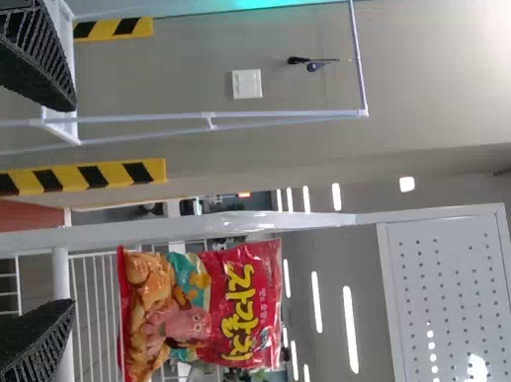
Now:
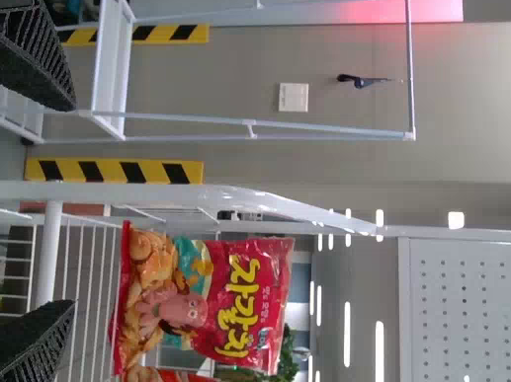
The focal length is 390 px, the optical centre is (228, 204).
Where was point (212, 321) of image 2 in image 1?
[216, 331]
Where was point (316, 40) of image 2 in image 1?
[262, 25]
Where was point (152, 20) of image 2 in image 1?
[92, 16]
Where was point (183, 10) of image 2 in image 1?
[123, 3]
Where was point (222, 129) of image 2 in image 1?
[179, 123]
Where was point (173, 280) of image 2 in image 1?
[173, 297]
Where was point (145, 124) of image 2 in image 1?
[99, 127]
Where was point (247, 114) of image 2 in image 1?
[204, 106]
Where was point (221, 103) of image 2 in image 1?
[175, 96]
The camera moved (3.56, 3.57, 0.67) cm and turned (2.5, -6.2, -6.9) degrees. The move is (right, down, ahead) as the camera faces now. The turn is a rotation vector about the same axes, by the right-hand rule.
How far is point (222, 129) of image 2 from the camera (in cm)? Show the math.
Match in image 1: (179, 123)
Lens distortion: small
With the camera's turn undone = (179, 123) rotated by (-2.5, 6.2, 6.9) degrees = (230, 138)
Parallax in y = 138 − 129 = 9 px, too small to triangulate
Depth ≈ 160.1 cm
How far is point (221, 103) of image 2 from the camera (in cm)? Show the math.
Match in image 1: (175, 96)
Lens distortion: small
With the camera's turn undone = (175, 96) rotated by (-2.5, 6.2, 6.9) degrees = (230, 112)
Parallax in x = 230 − 221 = 9 px, too small to triangulate
Depth ≈ 162.6 cm
